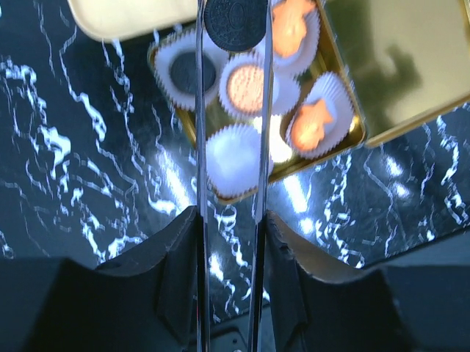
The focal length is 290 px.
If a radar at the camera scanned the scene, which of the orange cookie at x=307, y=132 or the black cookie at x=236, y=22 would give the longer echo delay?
the orange cookie
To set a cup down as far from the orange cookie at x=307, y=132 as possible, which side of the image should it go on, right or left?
left
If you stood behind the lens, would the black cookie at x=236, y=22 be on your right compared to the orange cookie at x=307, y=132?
no
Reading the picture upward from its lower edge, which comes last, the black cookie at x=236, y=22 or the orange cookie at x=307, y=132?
the black cookie
